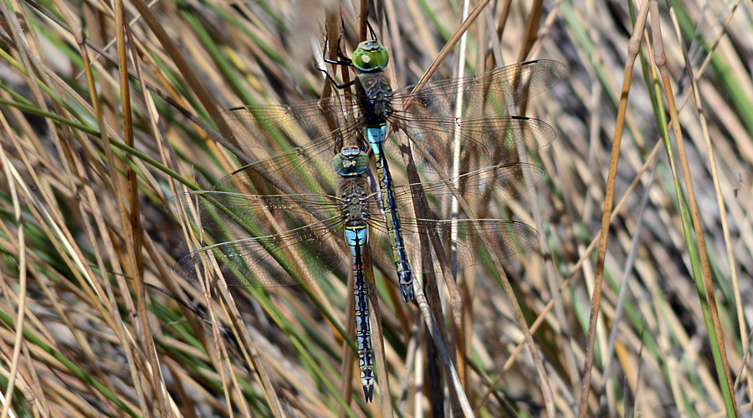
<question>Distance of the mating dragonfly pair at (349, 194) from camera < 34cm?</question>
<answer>Yes.</answer>
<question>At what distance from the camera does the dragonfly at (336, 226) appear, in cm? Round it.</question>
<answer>Approximately 15cm.</answer>
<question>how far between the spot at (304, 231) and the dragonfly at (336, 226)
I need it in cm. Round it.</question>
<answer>Approximately 1cm.</answer>
